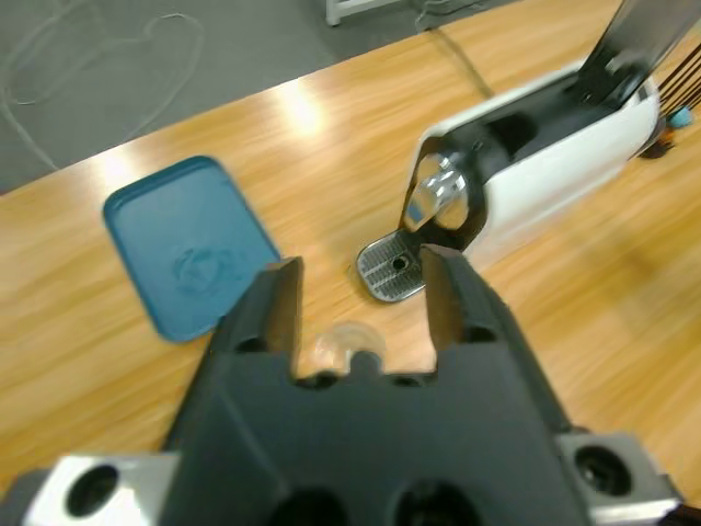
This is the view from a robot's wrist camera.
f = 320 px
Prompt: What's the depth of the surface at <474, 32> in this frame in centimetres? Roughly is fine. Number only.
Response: 59

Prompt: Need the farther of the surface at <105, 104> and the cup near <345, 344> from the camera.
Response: surface at <105, 104>

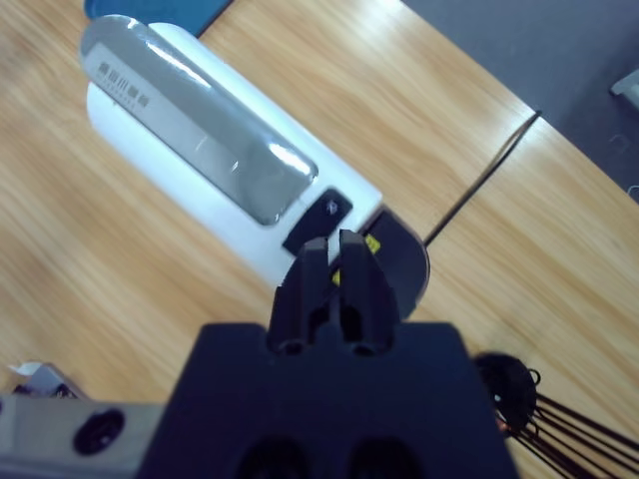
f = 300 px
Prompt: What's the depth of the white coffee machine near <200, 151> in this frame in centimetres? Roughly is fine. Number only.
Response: 18

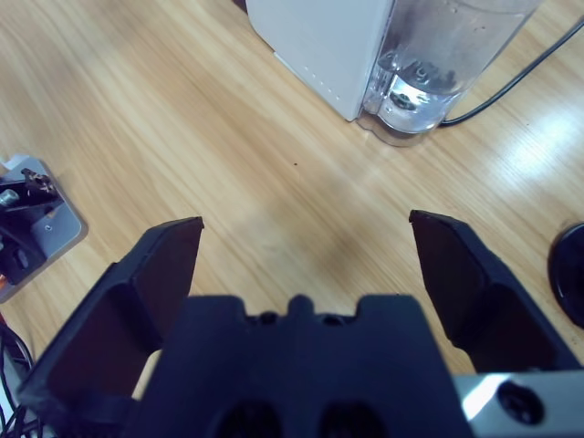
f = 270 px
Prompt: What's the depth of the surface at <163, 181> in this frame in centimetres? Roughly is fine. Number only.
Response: 27

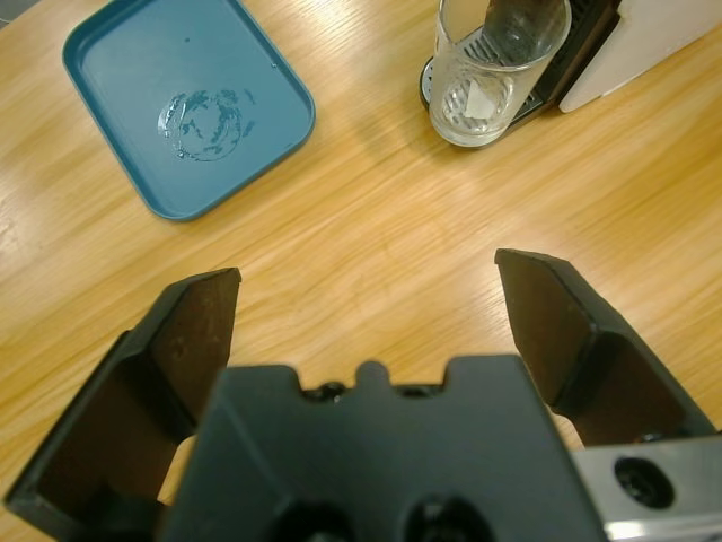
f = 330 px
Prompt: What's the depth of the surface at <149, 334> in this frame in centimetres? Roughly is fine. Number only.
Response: 8

